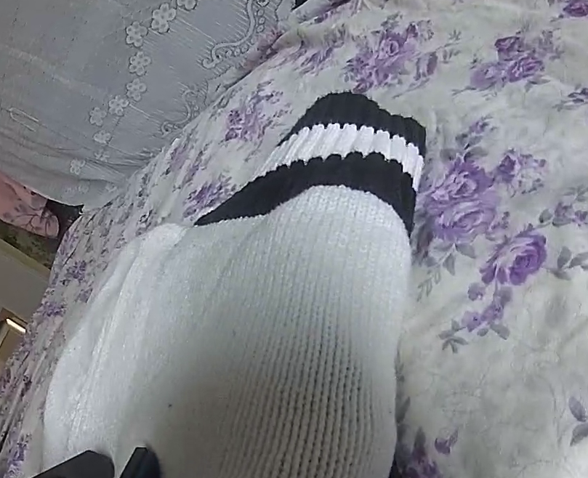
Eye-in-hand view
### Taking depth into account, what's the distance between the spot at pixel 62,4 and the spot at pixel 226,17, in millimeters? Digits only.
283

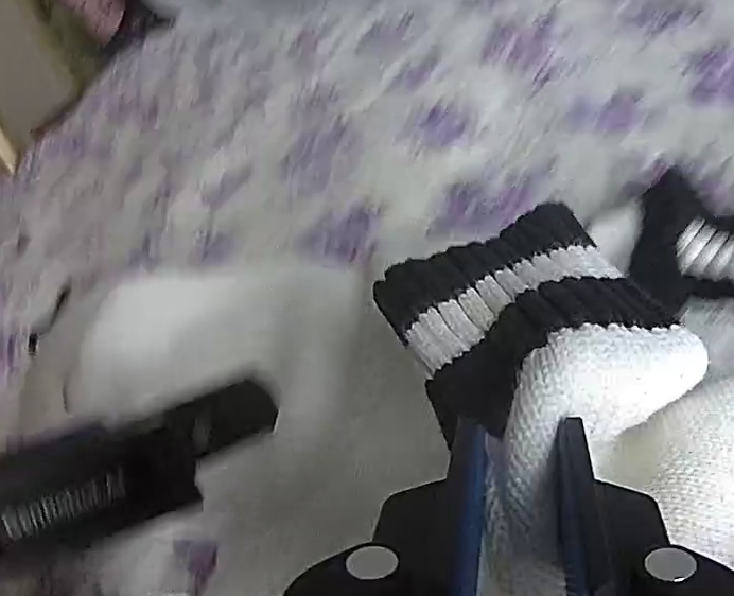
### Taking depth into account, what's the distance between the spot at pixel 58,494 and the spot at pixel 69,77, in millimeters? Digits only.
1809

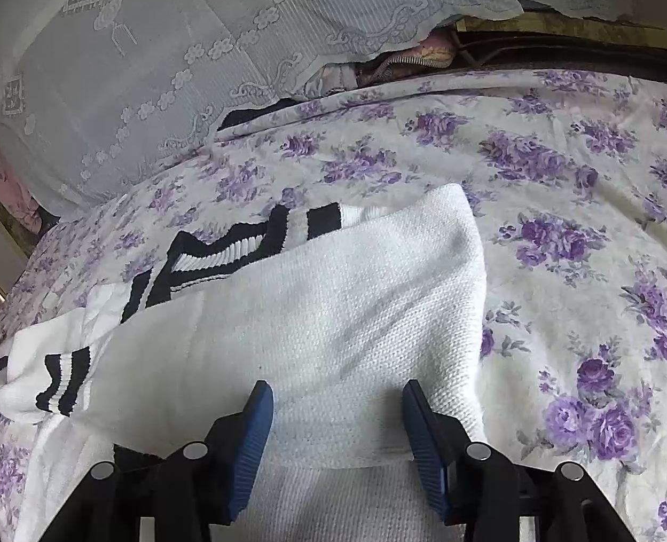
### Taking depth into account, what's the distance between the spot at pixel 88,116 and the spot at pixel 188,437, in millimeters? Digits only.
863

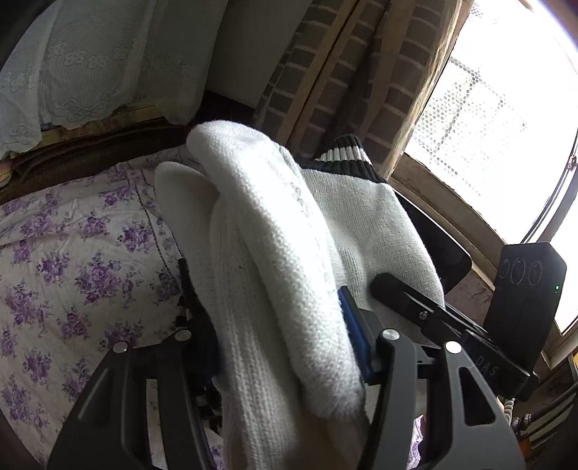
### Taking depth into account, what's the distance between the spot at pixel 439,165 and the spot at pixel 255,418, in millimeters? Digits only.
718

